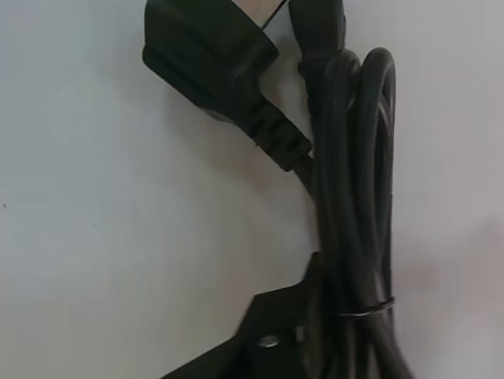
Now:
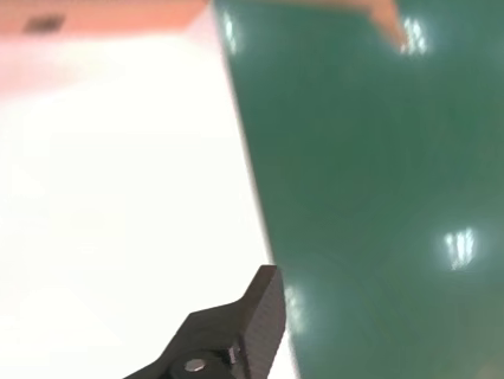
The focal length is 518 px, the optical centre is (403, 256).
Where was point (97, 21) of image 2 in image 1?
out of view
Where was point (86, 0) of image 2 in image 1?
out of view
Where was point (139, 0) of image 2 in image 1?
out of view
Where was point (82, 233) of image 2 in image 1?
out of view
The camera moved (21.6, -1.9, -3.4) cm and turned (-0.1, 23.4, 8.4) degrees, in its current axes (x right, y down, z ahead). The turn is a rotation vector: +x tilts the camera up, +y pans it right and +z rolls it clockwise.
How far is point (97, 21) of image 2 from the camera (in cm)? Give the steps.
Match in image 1: out of view, so can't triangulate
Depth ~ 29.5 cm
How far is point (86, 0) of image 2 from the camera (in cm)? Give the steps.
Match in image 1: out of view, so can't triangulate
Depth ~ 27.8 cm
